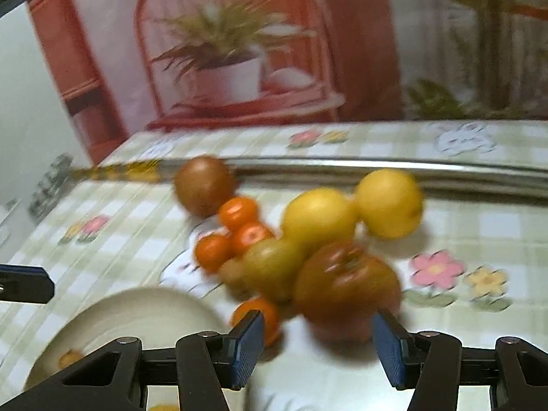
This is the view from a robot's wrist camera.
Question: Which side of the frame should the arm head for if it wants to avoid the plate seen at (155,314): left or right?
Answer: right

Question: Compared with panning left, does panning the camera right carry more or less chance of the yellow-green fruit seen at (390,199) blocking the middle of the view?
Answer: more

Question: For the yellow-green fruit seen at (390,199) to be kept by the crop, which half of the frame should be trimmed off, right or left?
Answer: left

